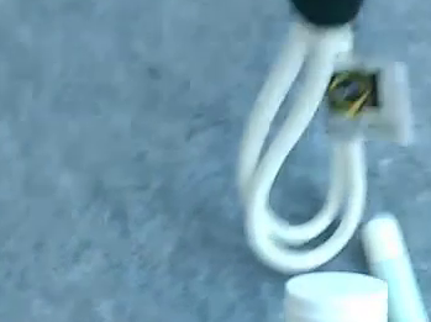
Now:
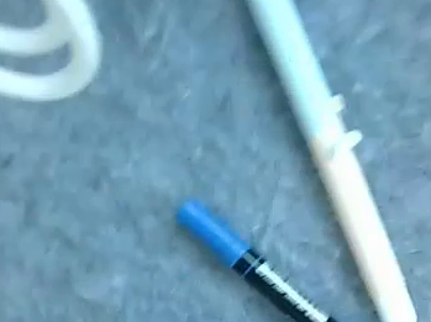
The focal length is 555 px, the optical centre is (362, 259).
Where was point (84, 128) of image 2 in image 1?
out of view
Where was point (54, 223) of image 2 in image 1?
out of view
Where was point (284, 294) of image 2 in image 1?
out of view
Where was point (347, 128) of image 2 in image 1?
out of view
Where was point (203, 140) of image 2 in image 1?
out of view
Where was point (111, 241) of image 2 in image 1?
out of view
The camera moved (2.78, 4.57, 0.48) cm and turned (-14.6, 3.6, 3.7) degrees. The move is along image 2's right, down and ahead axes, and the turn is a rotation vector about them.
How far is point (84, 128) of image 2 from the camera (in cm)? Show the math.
Same point in image 1: out of view, so can't triangulate
Depth: about 17.9 cm
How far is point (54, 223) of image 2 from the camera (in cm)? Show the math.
Same point in image 1: out of view, so can't triangulate
Depth: about 18.1 cm
